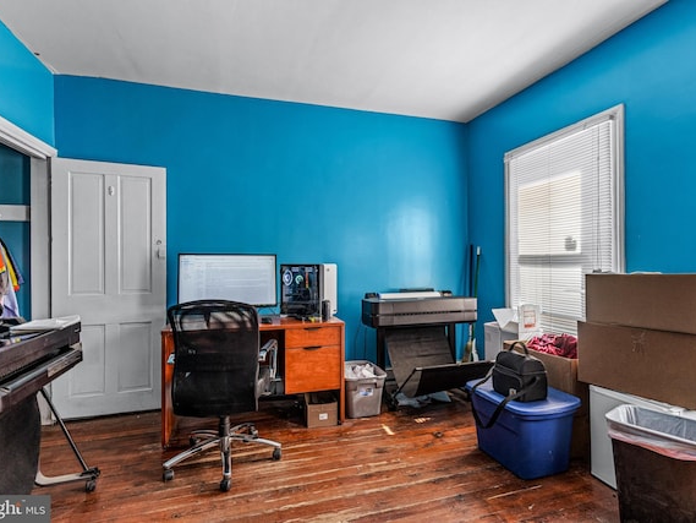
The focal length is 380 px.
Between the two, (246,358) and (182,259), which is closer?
(246,358)

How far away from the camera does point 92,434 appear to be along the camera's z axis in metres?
2.81

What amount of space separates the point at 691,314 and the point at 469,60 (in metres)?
2.23

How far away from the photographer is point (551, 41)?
262cm

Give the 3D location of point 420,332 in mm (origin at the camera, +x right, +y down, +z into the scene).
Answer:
(689, 676, 3629)

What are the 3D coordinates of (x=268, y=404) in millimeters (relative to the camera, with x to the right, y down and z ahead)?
(-692, 1248, 3354)

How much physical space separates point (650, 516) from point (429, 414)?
165cm

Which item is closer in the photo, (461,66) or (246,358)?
(246,358)

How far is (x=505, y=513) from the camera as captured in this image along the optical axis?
185cm

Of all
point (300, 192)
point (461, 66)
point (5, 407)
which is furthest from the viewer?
point (300, 192)

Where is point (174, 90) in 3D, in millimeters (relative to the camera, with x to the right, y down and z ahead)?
(-1507, -1488, 3358)

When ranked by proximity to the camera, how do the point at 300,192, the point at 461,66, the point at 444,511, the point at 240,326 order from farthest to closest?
the point at 300,192 > the point at 461,66 > the point at 240,326 > the point at 444,511

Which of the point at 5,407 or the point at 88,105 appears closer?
the point at 5,407

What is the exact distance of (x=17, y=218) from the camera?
9.78 feet

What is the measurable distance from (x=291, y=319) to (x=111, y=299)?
4.76 feet

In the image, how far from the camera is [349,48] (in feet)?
8.94

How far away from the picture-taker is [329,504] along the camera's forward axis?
1.95 meters

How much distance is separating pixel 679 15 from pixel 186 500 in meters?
3.85

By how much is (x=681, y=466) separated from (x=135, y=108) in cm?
417

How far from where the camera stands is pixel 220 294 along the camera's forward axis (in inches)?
122

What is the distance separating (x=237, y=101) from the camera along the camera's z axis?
350 cm

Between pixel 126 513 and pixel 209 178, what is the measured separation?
2503mm

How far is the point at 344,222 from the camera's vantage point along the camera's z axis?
3.78 metres
